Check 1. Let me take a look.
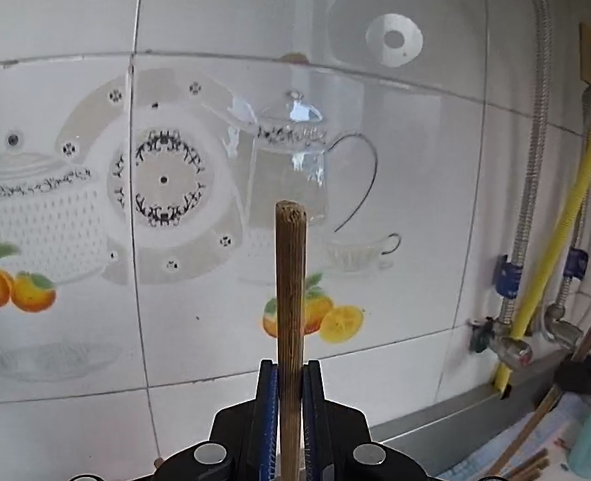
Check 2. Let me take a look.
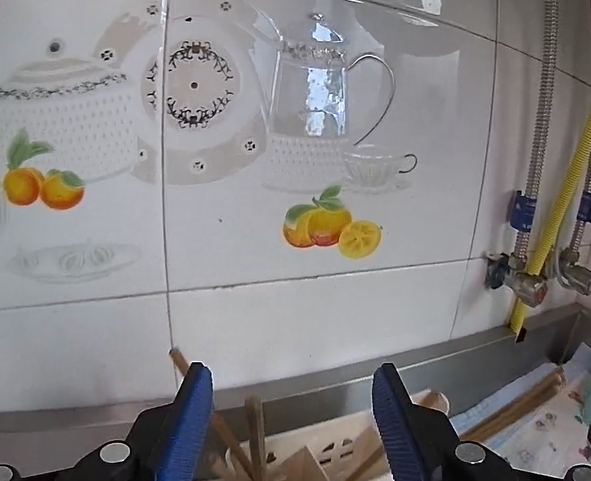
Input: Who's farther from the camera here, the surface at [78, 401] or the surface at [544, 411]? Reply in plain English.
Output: The farther one is the surface at [544, 411].
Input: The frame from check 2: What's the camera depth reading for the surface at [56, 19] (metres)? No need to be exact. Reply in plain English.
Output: Somewhere near 0.22 meters.
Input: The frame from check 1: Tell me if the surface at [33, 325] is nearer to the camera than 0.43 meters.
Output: Yes.
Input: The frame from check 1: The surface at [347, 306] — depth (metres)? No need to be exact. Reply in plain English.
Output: Around 0.36 meters.
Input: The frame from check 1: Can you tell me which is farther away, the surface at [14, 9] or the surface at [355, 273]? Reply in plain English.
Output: The surface at [355, 273], by depth.
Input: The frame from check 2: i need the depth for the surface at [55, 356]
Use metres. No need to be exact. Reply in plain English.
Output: I'd estimate 0.30 meters.
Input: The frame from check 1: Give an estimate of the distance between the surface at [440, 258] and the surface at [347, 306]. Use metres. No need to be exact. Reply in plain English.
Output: approx 0.11 meters
